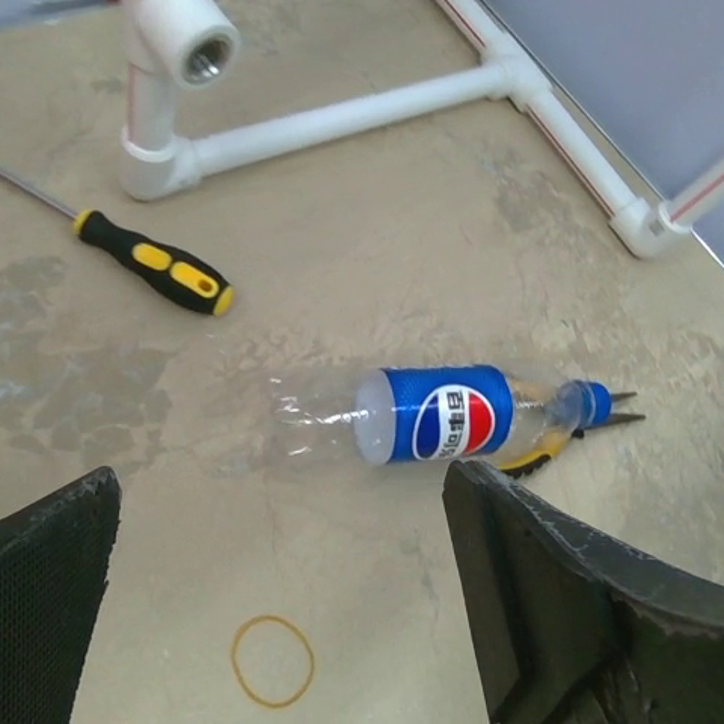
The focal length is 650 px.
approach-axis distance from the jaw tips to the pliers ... 15.3 cm.
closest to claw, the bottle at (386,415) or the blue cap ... The bottle.
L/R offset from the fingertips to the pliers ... Right by 13.9 cm.
